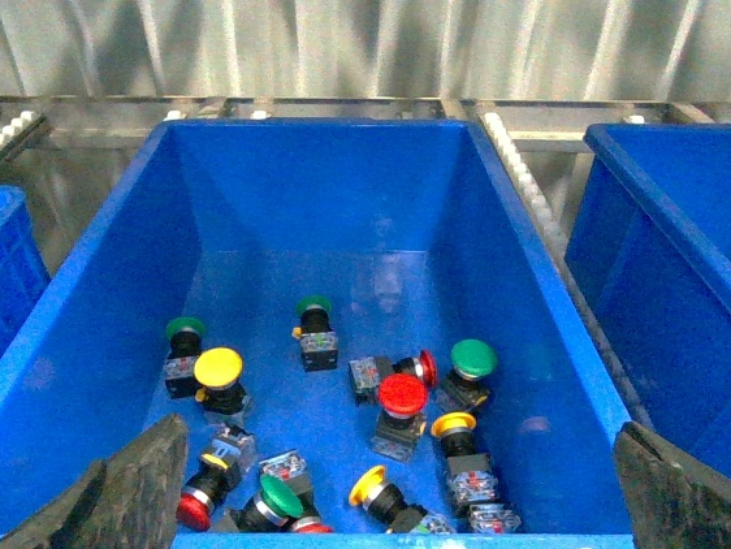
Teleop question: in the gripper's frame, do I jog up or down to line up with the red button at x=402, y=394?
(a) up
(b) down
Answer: (b) down
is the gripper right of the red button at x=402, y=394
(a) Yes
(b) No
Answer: (b) No
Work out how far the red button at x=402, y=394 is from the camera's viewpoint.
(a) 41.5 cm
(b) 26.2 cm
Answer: (a) 41.5 cm
